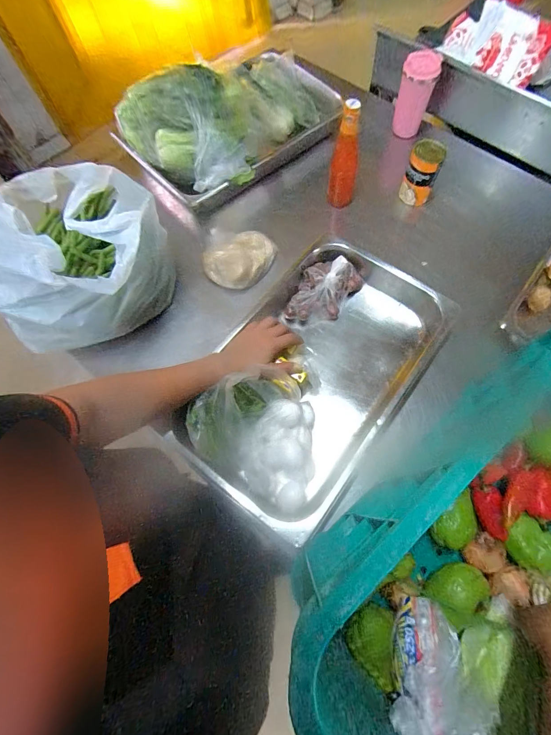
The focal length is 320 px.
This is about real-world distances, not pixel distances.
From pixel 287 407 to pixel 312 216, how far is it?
47.9 cm

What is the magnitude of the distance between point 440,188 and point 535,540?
744 millimetres

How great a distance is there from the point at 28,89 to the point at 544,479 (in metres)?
2.33

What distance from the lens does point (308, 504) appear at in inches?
19.44

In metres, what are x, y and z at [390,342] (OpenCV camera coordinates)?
(0.230, -0.046, 0.609)

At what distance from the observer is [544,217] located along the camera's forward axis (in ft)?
2.30

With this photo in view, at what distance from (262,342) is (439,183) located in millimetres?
598

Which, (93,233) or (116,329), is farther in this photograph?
(116,329)

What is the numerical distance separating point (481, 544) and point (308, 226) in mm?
693

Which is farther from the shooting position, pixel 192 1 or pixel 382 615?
pixel 192 1

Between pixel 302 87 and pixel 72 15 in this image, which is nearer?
pixel 302 87

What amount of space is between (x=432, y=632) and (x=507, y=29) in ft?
4.01

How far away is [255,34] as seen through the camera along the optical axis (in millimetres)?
1799

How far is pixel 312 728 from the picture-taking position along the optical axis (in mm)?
174

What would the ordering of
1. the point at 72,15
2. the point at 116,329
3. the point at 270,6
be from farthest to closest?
the point at 72,15 > the point at 270,6 > the point at 116,329

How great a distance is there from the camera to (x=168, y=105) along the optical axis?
629 mm

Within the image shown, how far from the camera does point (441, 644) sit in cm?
33.3

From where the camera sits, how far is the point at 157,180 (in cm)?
77.2

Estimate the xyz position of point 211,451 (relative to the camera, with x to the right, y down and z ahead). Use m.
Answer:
(-0.092, 0.131, 0.497)

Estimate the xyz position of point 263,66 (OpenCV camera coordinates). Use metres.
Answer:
(-0.018, -0.678, 0.769)

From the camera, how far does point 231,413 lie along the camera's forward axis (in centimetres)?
46.4

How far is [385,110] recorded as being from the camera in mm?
872

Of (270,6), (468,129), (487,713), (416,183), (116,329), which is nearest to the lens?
(487,713)
